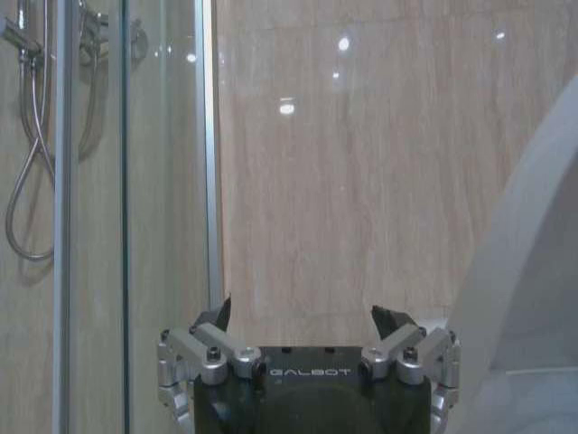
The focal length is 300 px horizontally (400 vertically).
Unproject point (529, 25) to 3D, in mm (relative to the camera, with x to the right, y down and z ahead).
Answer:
(663, -410, 803)

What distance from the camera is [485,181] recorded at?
30.01 inches

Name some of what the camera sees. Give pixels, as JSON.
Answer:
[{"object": "glass shower door", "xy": [125, 208]}]

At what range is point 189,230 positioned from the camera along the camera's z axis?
0.646 meters

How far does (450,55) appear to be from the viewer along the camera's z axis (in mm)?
803

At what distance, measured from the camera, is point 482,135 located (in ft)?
2.541

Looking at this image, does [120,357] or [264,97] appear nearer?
[120,357]

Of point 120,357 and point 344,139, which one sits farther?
point 344,139

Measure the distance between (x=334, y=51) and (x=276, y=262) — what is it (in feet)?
1.542

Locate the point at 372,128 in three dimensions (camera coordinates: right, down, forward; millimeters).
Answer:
(220, -190, 788)

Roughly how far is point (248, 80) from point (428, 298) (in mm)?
653

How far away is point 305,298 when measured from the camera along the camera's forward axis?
74.8 centimetres

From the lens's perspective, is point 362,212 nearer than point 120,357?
No

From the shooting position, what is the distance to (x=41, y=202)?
2.618 feet

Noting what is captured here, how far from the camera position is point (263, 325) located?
74.4cm

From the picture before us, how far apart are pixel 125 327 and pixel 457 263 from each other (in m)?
0.740

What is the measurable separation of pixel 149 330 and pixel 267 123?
1.654 ft

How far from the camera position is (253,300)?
752 mm
